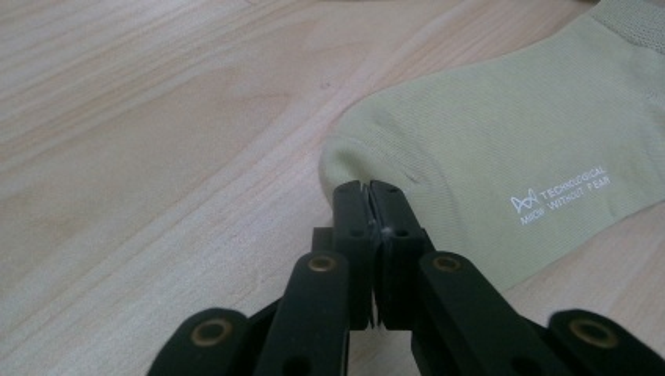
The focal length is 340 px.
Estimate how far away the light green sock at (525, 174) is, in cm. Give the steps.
Physical size ~ 8.1 cm
Opposite edges: (480, 64), (559, 256)
Size in pixels = sqrt((559 - 480)**2 + (256 - 64)**2) = 208 px
Distance = focal length * physical size / size in pixels = 340 * 8.1 / 208 = 13.2 cm
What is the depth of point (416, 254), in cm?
7.6
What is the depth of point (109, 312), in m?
0.097
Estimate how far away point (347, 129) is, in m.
0.125
